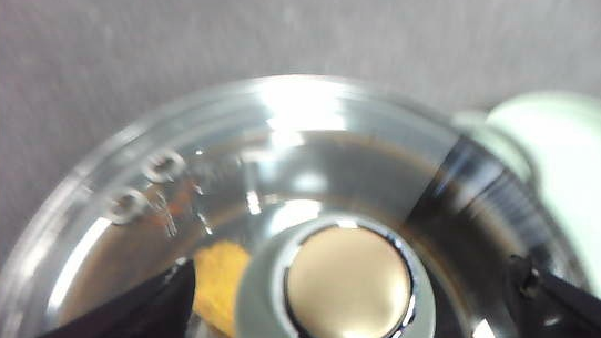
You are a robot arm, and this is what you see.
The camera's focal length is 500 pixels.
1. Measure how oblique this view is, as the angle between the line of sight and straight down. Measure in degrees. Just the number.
31
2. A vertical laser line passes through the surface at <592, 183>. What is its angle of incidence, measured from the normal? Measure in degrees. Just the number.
2
